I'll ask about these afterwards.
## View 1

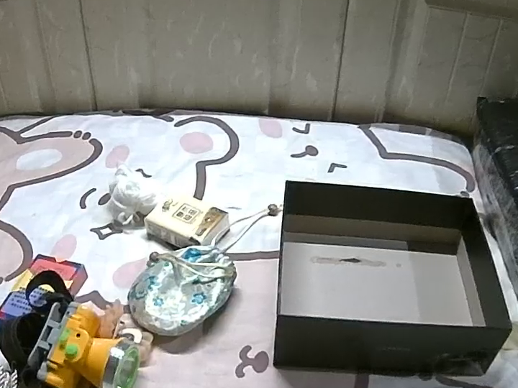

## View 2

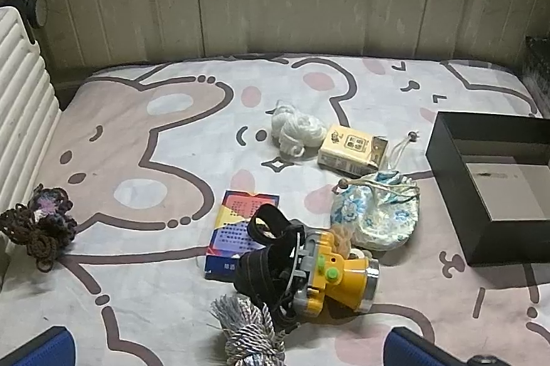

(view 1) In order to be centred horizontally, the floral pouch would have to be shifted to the right.
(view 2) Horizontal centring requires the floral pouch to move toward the left.
